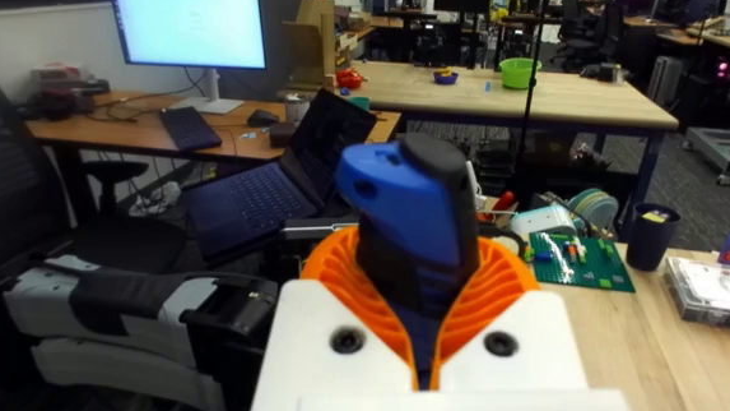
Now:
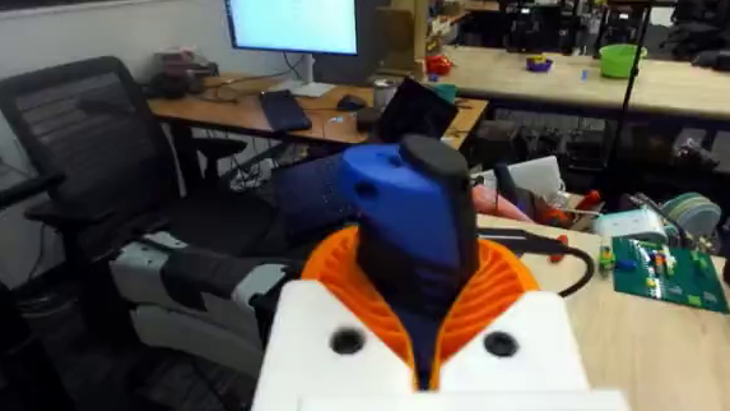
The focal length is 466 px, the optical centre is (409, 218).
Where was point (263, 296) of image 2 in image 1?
[194, 312]
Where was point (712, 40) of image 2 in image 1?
[594, 55]
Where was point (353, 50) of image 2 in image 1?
[261, 64]
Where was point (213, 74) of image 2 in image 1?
[104, 92]
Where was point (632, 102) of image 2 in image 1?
[533, 110]
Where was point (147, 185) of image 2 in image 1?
[30, 216]
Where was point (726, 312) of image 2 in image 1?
[632, 290]
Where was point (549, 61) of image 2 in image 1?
[455, 74]
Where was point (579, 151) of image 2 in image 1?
[488, 159]
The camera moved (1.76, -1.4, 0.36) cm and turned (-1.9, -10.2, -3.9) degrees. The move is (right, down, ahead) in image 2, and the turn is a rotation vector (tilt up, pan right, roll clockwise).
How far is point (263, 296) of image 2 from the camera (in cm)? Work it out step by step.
In image 1: (194, 312)
Lens distortion: small
Corrected for the turn = (194, 312) rotated by (1.9, 10.2, 3.9) degrees = (284, 280)
Disparity in x = 284 − 263 = 21 px
Pixels from centre = 284 − 409 = -125 px
Depth = (focal length × move right − pixels from centre × move ahead) / disparity = (466 × 1.76 − (-125) × 0.36) / 21 = (820.16 − (-45)) / 21 = 865.16 / 21 = 41.2 cm
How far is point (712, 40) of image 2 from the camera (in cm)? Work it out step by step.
In image 1: (594, 55)
Lens distortion: small
Corrected for the turn = (594, 55) rotated by (1.9, 10.2, 3.9) degrees = (715, 38)
Disparity in x = 715 − 712 = 3 px, too small to triangulate
Depth ≈ 540.9 cm
